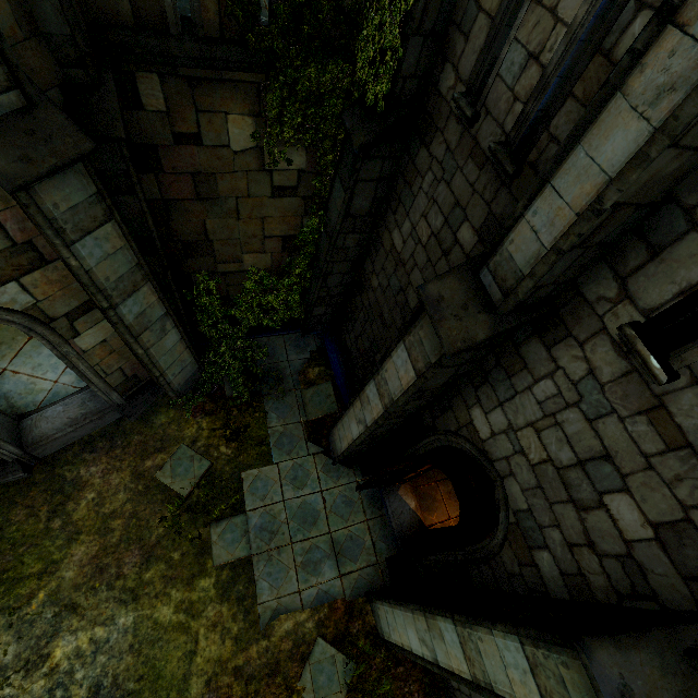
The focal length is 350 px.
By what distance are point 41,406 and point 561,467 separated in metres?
9.51

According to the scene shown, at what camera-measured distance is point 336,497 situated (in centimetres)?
753

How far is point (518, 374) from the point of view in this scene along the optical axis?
3766 mm

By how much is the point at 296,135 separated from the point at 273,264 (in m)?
2.72

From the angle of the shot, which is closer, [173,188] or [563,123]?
[563,123]

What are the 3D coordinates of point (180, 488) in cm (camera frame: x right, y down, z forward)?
(-336, 277, 696)

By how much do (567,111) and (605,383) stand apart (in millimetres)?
2282

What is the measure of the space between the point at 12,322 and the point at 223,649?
6.22m

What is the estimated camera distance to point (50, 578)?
6148 millimetres

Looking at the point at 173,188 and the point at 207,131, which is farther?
the point at 173,188

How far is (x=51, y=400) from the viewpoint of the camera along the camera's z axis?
7.53 meters

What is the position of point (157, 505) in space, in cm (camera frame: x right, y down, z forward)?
(-386, 316, 704)

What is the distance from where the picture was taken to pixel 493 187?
3.80m

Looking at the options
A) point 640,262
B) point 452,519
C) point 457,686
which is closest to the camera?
point 640,262

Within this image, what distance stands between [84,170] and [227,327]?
4.59m

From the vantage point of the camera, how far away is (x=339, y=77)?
4.98m

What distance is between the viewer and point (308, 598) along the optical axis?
6.57m

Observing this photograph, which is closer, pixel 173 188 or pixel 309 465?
pixel 173 188

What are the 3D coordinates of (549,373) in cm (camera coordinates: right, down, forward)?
(197, 24, 343)

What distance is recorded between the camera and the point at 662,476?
2.62 meters

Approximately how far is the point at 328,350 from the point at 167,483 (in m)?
4.63

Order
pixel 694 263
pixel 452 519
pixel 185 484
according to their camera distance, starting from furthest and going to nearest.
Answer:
pixel 452 519 → pixel 185 484 → pixel 694 263

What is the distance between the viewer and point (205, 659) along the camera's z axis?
19.5ft
